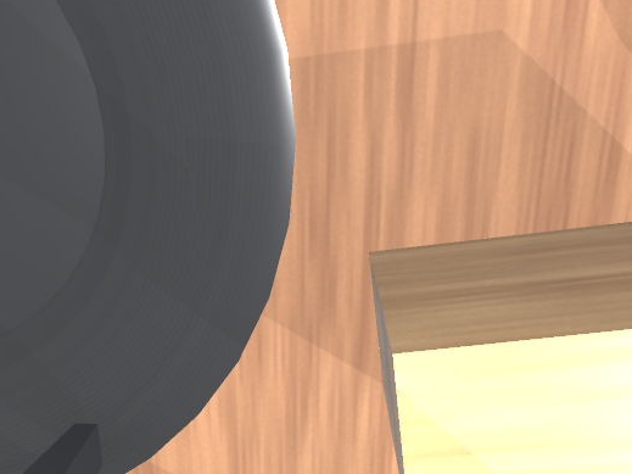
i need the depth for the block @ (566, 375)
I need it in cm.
7.6 cm
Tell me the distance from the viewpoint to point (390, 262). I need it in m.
0.108 m
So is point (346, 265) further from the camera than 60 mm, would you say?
Yes
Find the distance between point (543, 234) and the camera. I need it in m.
0.112 m
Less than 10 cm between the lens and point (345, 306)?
No
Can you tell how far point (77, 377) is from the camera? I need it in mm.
112 mm
